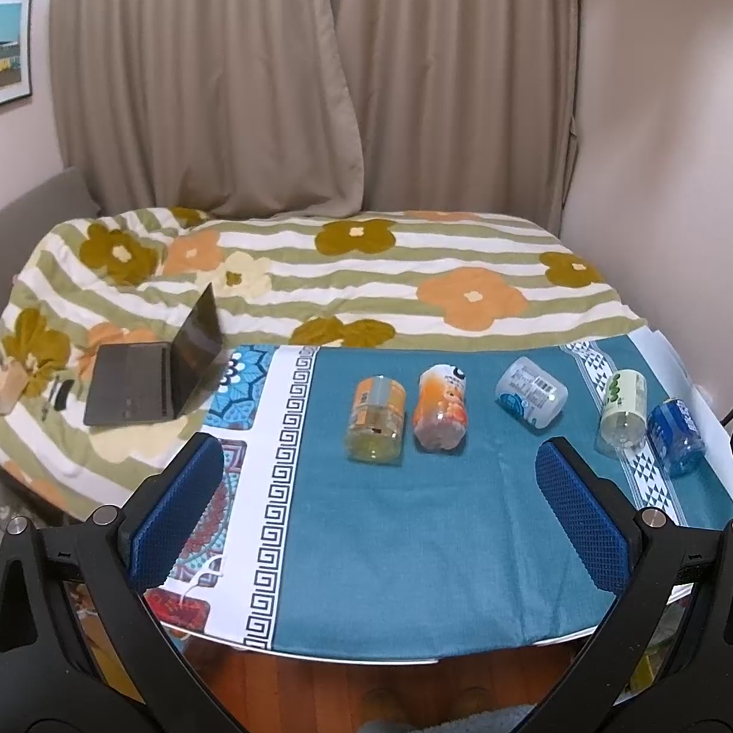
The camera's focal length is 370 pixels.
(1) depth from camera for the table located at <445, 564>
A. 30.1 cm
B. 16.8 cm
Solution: A
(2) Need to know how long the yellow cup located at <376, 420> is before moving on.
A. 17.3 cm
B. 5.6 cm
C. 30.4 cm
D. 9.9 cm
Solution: D
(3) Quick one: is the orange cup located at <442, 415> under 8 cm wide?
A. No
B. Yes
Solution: B
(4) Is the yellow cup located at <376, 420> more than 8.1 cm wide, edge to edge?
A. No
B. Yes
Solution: A
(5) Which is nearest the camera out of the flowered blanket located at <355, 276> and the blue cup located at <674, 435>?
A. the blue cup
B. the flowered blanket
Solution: A
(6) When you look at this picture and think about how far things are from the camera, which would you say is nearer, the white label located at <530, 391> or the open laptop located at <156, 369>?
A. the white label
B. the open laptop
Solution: A
